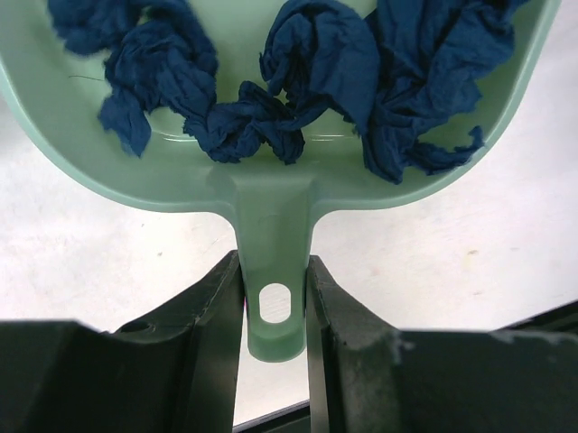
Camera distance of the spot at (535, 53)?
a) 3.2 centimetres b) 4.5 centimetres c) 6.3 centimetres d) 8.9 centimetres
d

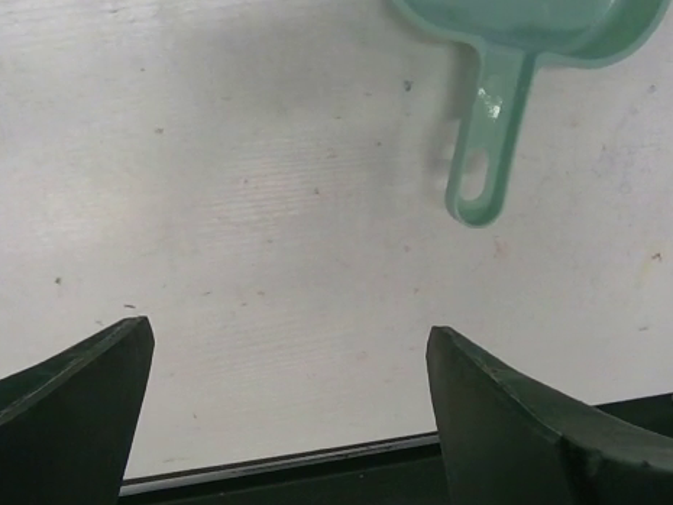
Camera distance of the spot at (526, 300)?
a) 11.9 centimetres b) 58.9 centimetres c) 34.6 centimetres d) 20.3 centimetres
c

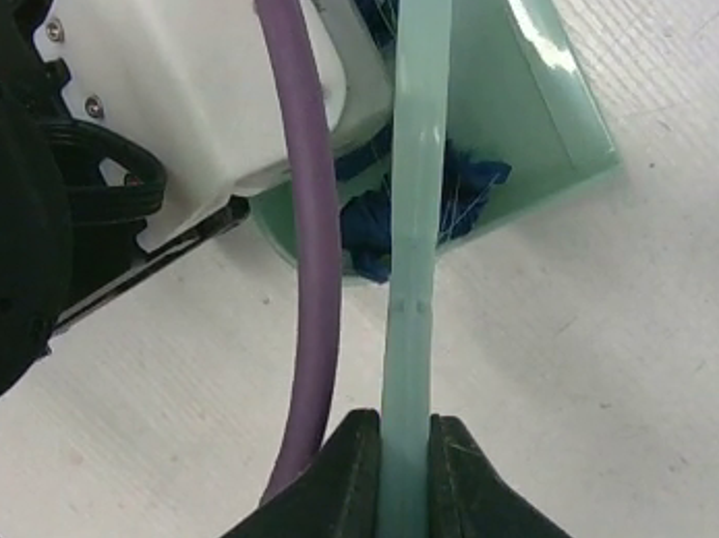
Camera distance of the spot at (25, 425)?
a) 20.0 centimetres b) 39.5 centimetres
b

